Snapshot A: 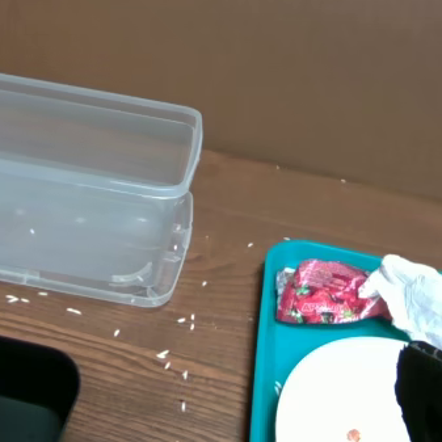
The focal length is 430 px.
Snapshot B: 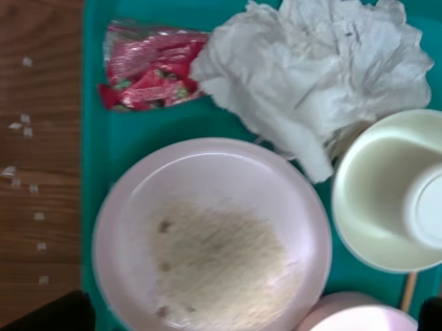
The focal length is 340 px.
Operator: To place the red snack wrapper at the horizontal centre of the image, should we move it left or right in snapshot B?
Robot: right
